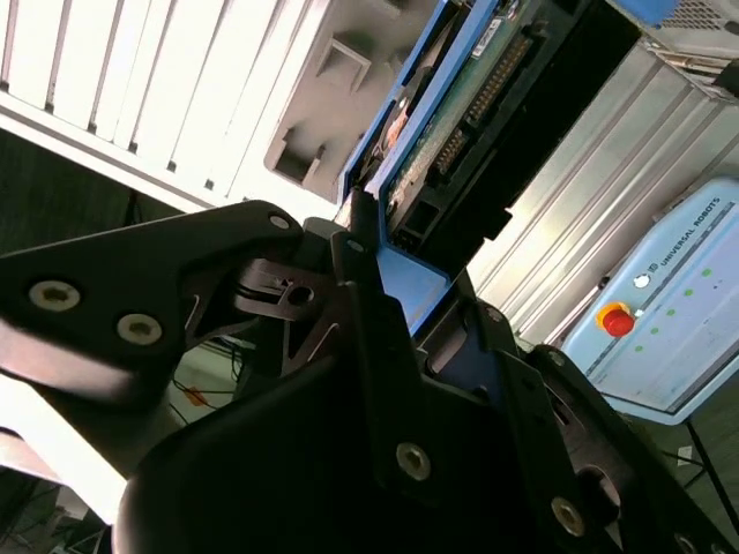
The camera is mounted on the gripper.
estimated depth of the spot at pixel 66,536 (cm): 195.3
camera-to-spot at pixel 521,299 distance (cm): 53.7
distance from camera to the spot at pixel 57,103 (cm): 42.5
